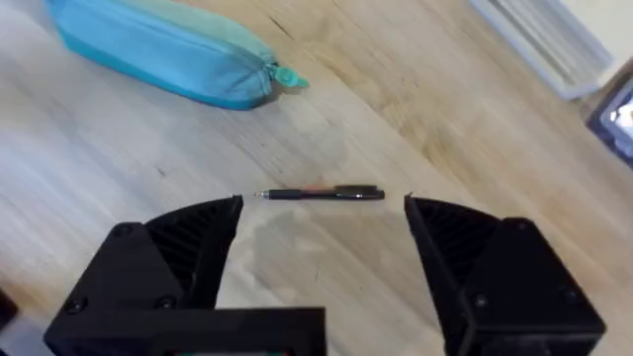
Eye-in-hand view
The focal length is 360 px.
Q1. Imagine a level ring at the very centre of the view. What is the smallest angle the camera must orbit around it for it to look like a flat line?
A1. 85 degrees.

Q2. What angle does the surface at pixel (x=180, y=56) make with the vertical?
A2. 25 degrees.

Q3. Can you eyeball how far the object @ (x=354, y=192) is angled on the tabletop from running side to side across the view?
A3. 0 degrees.

